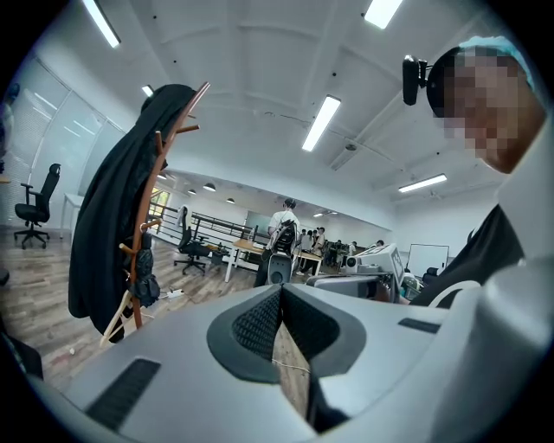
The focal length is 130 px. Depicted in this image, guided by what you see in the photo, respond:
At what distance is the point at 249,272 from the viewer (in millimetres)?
3152

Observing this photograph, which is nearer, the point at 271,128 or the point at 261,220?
the point at 271,128

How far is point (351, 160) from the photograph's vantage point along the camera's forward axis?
309.8cm

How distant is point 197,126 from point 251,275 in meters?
3.063

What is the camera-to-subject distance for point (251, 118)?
2555 millimetres

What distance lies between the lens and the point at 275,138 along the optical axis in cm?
307.5

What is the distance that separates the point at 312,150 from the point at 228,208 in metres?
3.368

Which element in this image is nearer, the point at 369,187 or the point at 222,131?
the point at 222,131

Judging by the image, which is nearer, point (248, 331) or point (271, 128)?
point (248, 331)

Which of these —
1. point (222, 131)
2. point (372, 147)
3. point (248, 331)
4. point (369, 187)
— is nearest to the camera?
point (248, 331)

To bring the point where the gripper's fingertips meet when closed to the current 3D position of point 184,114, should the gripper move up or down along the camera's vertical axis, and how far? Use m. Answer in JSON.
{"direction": "up", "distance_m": 0.487}

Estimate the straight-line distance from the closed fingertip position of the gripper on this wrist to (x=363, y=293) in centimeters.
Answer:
11.5

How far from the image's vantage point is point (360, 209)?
371.3 cm

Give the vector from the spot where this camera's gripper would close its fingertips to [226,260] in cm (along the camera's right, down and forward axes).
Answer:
(-139.1, 98.2, 313.8)

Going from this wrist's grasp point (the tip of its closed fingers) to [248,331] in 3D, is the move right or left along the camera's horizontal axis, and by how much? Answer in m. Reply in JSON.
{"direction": "left", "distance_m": 0.026}

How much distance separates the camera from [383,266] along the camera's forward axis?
0.548 ft

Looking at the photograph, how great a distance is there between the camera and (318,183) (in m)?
3.575

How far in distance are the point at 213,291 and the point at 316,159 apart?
400.7 centimetres

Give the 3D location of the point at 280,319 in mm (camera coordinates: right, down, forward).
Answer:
(2, 85, 97)

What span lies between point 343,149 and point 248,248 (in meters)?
3.238

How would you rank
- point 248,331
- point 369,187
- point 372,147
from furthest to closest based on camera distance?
point 369,187 → point 372,147 → point 248,331

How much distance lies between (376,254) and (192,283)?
244.4 cm

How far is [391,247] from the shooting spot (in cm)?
17.5

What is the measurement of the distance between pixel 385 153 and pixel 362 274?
3631 mm

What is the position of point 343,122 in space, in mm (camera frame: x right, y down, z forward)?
(1314, -2013, 2128)

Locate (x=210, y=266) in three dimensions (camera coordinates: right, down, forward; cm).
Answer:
(-158.9, 105.9, 277.4)

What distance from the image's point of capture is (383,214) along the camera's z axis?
3794 mm
